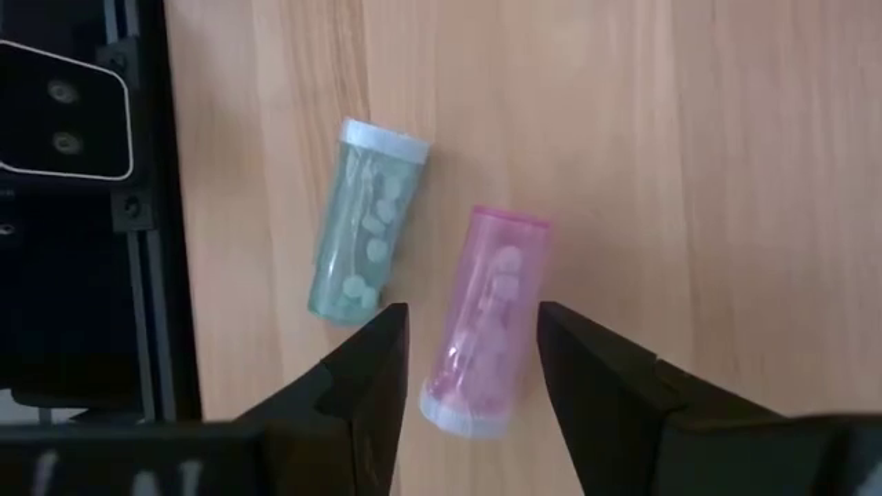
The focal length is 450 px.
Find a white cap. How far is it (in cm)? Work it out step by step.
Position in the image: (363, 135)
Opposite edges: (343, 128), (427, 154)
Span in pixels = sqrt((427 - 343)**2 + (154 - 128)**2) = 88 px
True span ~ 2.5 cm
Depth = focal length * true span / span in pixels = 450 * 2.5 / 88 = 12.8 cm
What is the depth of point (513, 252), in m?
0.123
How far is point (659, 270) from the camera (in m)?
0.125
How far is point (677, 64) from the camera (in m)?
0.120
